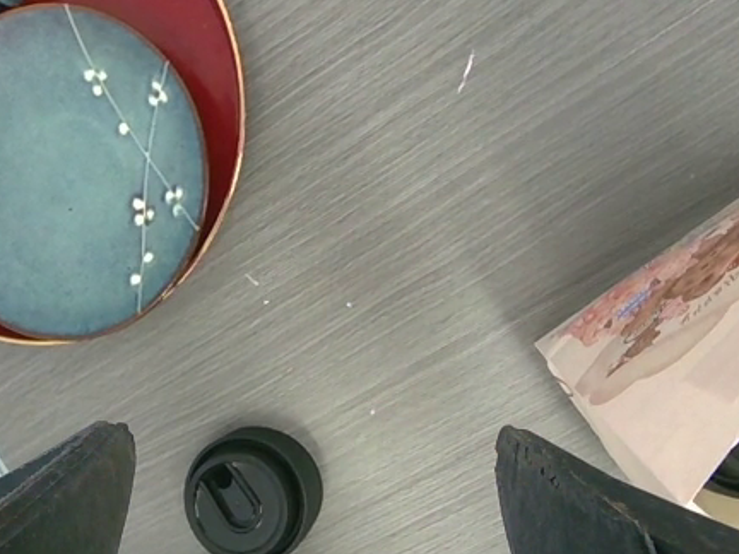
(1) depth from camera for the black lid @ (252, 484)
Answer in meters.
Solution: 0.43 meters.
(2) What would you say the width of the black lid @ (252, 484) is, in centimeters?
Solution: 9 centimeters.
